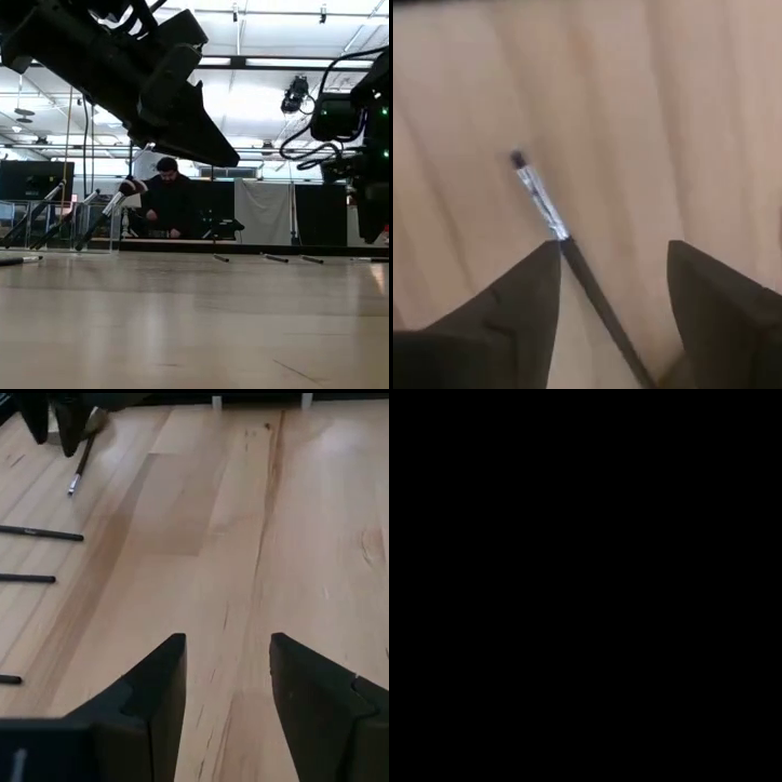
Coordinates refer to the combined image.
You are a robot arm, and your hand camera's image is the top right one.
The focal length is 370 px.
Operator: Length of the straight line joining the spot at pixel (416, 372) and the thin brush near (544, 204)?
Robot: 10.1 cm
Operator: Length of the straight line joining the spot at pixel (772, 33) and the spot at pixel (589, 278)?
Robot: 12.1 cm
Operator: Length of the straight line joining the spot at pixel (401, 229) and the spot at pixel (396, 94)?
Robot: 4.4 cm
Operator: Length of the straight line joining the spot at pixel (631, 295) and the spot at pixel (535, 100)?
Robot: 8.7 cm
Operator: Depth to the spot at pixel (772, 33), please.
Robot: 14.6 cm
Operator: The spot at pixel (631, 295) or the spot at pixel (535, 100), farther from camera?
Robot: the spot at pixel (631, 295)
